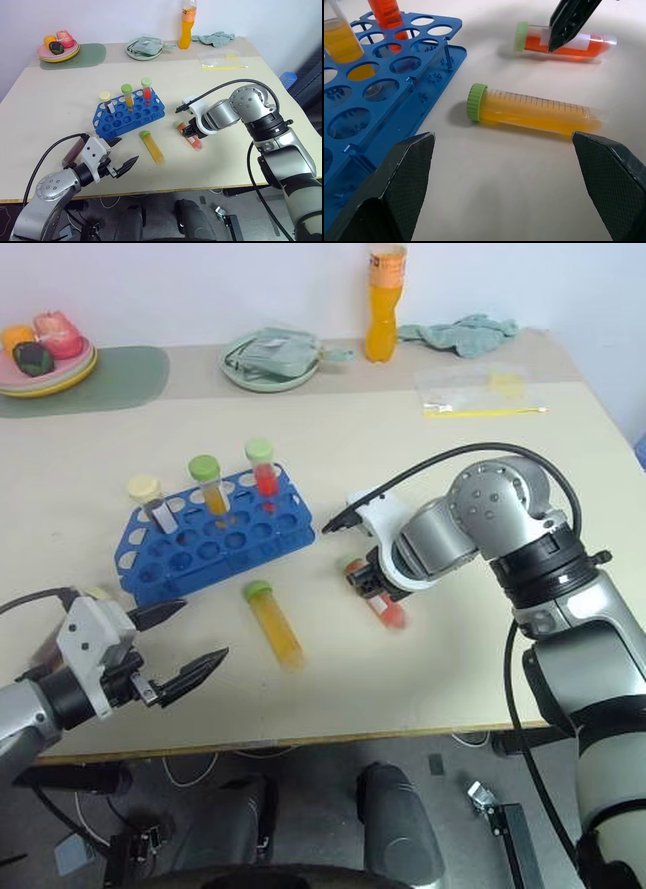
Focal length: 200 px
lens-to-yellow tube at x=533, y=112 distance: 17 cm
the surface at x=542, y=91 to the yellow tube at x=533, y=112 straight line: 5 cm
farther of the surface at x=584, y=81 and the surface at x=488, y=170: the surface at x=584, y=81
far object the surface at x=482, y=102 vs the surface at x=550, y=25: the surface at x=550, y=25
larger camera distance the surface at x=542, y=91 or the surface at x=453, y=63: the surface at x=453, y=63
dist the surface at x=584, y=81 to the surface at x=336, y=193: 25 cm
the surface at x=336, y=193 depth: 14 cm
